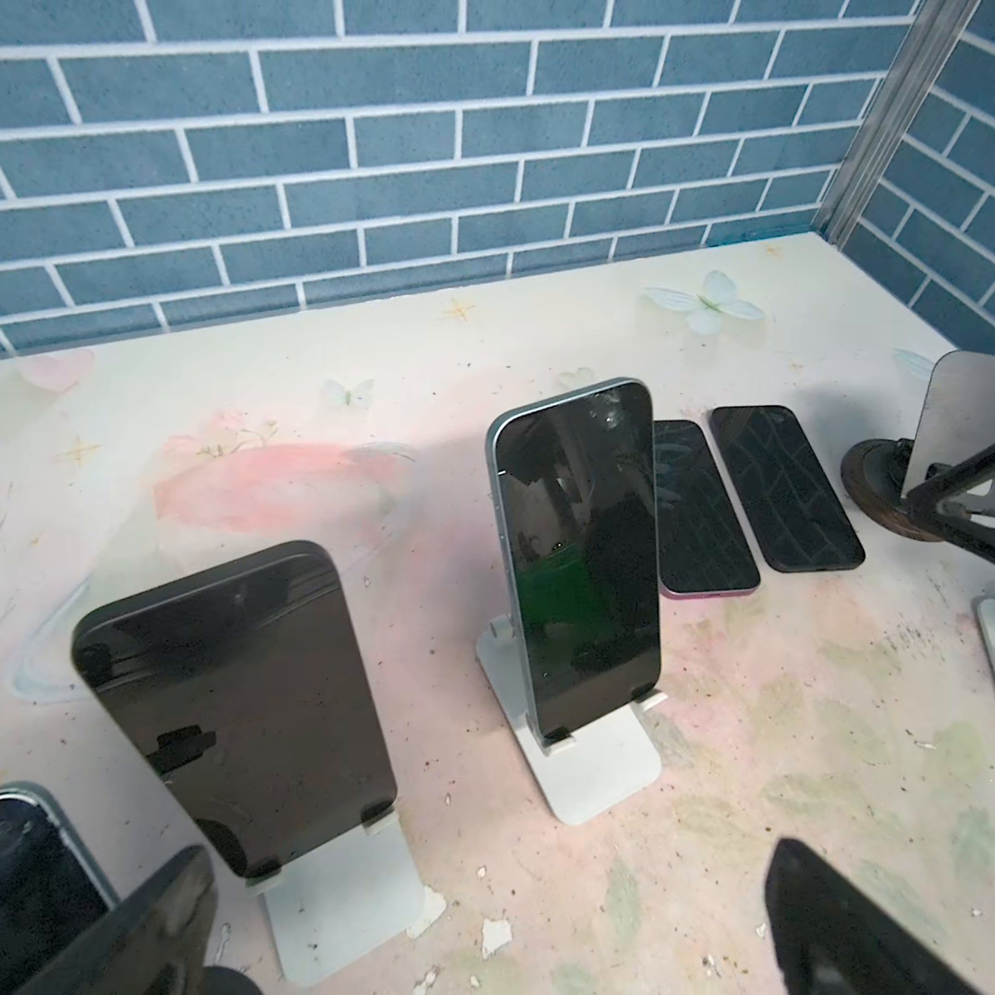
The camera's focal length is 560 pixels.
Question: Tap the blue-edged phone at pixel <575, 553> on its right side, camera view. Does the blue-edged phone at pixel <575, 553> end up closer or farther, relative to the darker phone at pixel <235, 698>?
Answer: closer

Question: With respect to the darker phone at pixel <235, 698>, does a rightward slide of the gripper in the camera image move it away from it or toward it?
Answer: away from it

